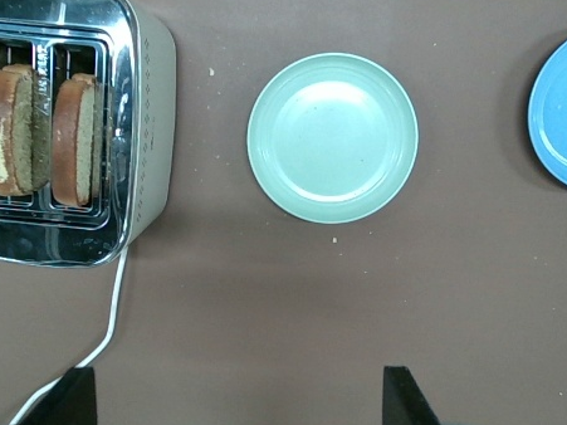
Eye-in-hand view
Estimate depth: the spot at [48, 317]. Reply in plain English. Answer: About 0.629 m from the camera.
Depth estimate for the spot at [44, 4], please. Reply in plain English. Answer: 0.376 m from the camera.
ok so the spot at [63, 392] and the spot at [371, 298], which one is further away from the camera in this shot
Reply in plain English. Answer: My answer is the spot at [371, 298].
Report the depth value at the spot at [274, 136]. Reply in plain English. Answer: It's roughly 0.575 m from the lens.
